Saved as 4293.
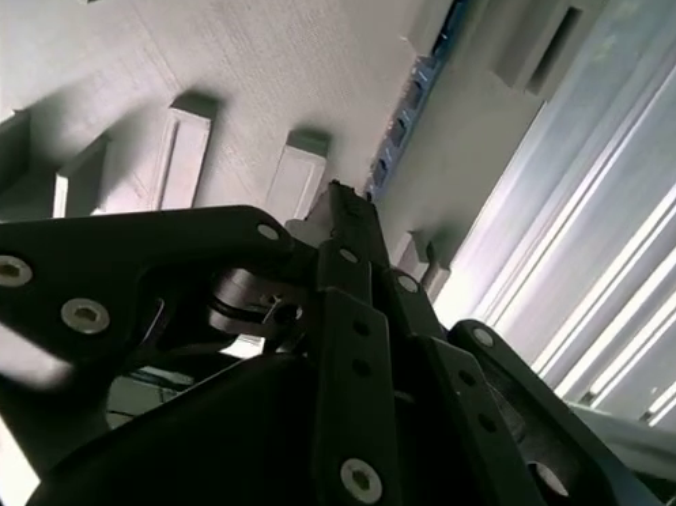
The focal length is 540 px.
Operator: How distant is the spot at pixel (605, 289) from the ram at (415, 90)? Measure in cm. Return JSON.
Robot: {"answer_cm": 14.8}
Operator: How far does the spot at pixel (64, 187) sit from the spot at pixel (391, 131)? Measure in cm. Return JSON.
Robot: {"answer_cm": 12.5}
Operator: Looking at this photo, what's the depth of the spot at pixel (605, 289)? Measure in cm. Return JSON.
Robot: {"answer_cm": 26.9}
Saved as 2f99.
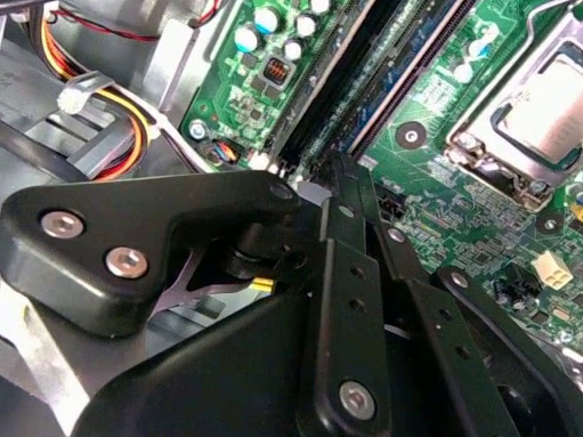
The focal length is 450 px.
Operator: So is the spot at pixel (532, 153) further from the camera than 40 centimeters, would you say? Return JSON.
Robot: {"answer": false}
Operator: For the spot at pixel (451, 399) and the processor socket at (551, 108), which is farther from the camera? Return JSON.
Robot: {"answer": "processor socket at (551, 108)"}
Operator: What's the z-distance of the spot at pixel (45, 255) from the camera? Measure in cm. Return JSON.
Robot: {"answer_cm": 7.0}
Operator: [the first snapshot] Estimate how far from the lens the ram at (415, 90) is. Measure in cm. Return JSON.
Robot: {"answer_cm": 19.3}
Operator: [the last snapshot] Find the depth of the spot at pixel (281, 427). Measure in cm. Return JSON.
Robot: {"answer_cm": 6.4}
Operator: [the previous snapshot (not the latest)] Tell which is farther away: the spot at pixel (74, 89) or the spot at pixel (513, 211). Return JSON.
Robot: {"answer": "spot at pixel (513, 211)"}
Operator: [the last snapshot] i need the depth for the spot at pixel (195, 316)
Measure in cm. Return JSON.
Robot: {"answer_cm": 25.8}
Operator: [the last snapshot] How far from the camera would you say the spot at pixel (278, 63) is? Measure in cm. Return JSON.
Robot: {"answer_cm": 15.9}
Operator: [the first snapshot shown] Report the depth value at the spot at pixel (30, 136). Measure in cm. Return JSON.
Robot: {"answer_cm": 21.9}
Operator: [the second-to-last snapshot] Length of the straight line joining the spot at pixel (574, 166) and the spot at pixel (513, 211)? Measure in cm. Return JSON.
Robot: {"answer_cm": 3.1}
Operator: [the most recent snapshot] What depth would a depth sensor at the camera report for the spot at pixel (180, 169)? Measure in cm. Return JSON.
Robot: {"answer_cm": 20.7}
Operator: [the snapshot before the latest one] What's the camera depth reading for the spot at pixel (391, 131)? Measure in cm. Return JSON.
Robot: {"answer_cm": 21.5}
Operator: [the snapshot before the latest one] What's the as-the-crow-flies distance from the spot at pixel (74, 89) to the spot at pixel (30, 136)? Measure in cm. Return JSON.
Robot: {"answer_cm": 3.2}
